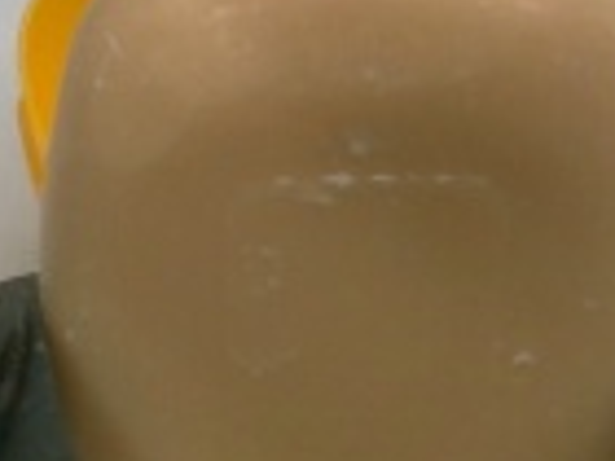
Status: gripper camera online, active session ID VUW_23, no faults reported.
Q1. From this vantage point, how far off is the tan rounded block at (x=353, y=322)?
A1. 78mm.

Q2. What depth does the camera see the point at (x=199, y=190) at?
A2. 77mm.

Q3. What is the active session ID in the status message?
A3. VUW_23

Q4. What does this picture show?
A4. A blurry close-up of a smooth brownish surface with rounded edges fills most of the view, with a bit of yellow-orange at the upper left and something dark at the lower left.

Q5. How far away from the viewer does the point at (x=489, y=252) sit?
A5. 79mm.

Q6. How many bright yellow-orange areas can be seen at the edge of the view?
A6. One

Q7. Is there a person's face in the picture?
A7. No, there isn't.

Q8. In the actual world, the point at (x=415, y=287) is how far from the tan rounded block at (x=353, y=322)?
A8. 6mm.

